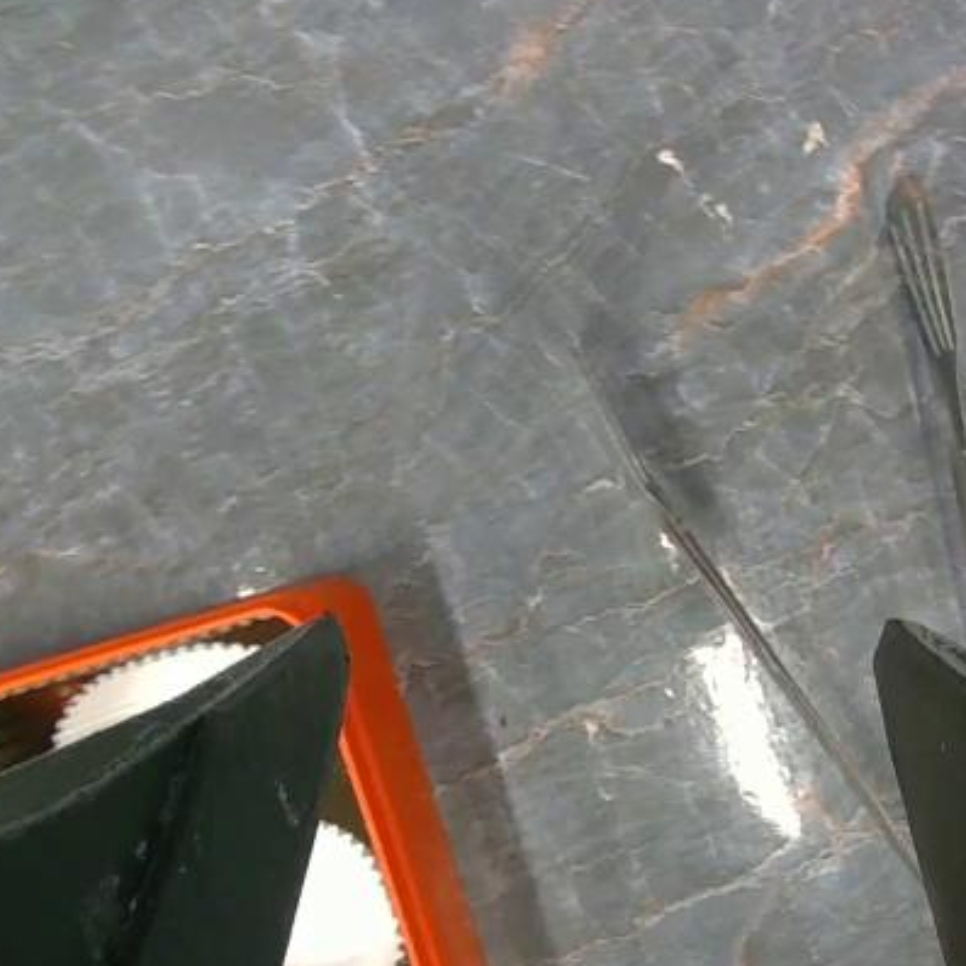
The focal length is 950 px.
### How far off are the gripper fingertips from the orange plastic tray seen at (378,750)? In centimeters, please. Roughly is fine. Format: JSON
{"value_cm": 14}

